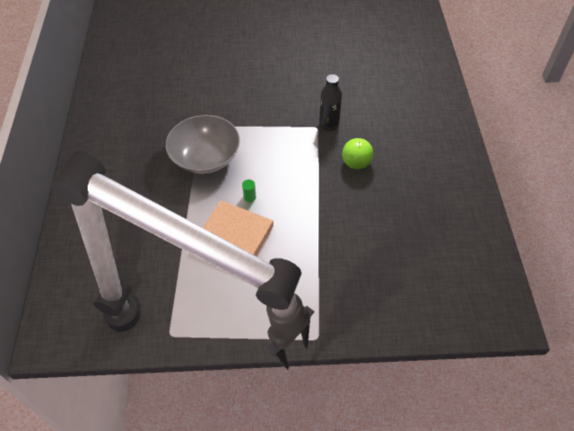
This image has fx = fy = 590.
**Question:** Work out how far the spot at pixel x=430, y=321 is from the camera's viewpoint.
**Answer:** 1.3 meters.

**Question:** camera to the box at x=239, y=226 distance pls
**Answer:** 1.4 meters.

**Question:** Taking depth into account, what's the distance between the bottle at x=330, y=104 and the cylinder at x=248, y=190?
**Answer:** 0.3 meters.

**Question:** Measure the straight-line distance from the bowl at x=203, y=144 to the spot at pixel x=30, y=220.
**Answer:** 0.5 meters.

